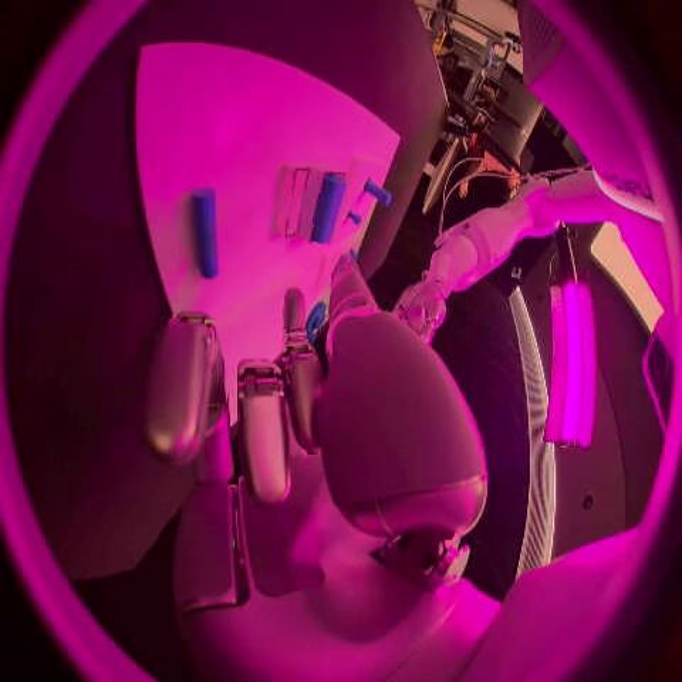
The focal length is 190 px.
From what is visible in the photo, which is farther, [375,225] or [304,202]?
[375,225]

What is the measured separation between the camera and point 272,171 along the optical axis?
0.409 feet

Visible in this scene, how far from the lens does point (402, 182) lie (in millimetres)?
428

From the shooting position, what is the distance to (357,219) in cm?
26.6

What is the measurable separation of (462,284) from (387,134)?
0.870 ft

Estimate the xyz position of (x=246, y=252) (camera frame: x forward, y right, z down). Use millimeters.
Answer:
(152, -80, -63)

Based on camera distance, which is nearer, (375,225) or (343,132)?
(343,132)

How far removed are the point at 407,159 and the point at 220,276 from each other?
0.459 metres

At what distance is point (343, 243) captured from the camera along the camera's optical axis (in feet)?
1.035

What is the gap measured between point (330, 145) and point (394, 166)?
0.822 feet

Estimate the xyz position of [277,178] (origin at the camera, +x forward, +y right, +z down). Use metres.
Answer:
(0.134, -0.049, -0.109)

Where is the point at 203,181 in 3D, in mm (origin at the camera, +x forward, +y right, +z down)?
(85, -82, -79)

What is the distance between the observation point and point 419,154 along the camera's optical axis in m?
0.407

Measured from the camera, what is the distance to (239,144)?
3.54 inches

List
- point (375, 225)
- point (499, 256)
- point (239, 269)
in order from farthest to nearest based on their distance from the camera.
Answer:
1. point (375, 225)
2. point (499, 256)
3. point (239, 269)

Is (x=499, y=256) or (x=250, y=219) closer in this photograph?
(x=250, y=219)

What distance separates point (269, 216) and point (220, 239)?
49mm

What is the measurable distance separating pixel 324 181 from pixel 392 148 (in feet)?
0.704

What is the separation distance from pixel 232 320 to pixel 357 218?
0.692 ft

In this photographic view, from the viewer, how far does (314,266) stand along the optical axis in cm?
27.7

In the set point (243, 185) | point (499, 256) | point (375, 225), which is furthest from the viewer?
point (375, 225)

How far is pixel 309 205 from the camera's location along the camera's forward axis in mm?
171

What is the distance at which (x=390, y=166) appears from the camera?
30.8 cm
